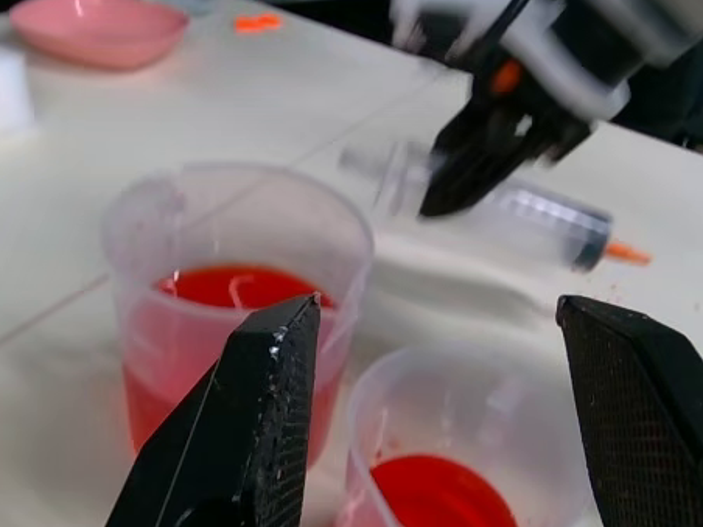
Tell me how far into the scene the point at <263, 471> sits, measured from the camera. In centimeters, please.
around 6.4 cm
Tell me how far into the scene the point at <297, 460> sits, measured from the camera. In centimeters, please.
around 8.0 cm
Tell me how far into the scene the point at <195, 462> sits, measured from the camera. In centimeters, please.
around 6.2 cm
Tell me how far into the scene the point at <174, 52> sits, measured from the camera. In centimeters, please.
around 63.2 cm
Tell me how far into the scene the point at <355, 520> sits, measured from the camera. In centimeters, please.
around 19.0 cm
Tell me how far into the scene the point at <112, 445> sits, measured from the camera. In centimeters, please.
around 26.2 cm
